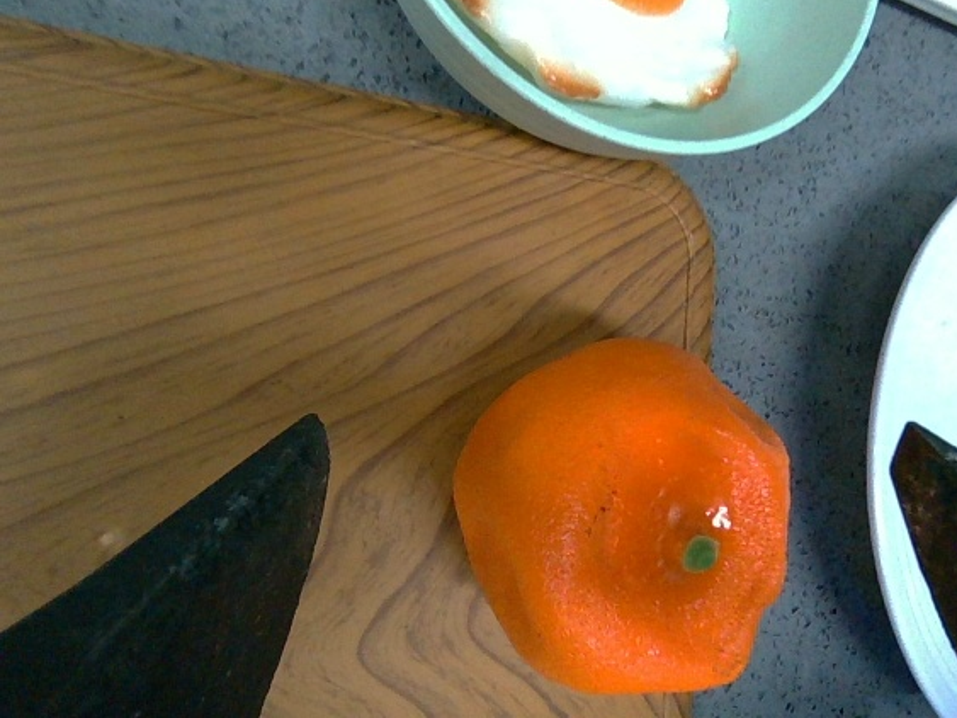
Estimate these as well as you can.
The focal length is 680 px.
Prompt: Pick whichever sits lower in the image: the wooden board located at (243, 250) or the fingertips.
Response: the fingertips

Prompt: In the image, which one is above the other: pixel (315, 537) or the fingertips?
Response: the fingertips

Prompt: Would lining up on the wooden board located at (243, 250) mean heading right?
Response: no

